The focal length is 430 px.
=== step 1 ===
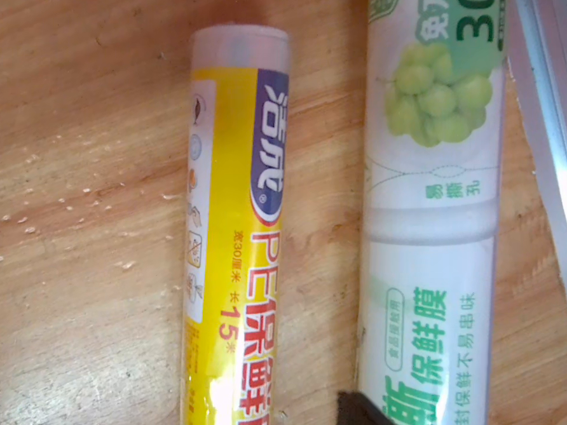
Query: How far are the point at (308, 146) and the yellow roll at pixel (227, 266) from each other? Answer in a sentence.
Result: My estimate is 0.072 m.
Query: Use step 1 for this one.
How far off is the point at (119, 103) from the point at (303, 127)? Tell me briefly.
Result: roughly 0.086 m
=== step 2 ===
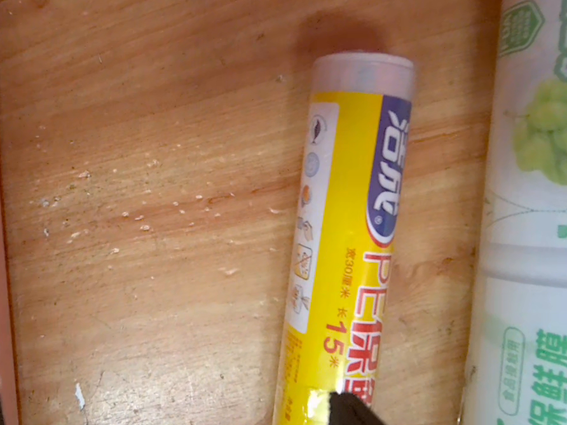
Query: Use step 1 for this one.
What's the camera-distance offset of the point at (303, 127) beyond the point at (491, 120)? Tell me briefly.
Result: 0.029 m behind.
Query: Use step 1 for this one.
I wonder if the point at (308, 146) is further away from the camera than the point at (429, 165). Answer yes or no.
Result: Yes
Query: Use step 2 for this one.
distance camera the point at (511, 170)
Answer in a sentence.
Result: The depth is 0.194 m.
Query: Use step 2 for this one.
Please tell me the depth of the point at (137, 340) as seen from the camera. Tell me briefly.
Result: 0.212 m from the camera.
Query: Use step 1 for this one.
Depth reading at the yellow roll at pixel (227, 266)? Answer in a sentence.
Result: The depth is 0.165 m.
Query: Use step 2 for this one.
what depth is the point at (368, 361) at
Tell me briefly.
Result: Roughly 0.189 m.
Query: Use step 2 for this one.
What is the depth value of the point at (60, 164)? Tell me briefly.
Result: Roughly 0.196 m.
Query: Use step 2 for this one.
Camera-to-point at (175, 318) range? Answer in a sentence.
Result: It's 0.213 m away.
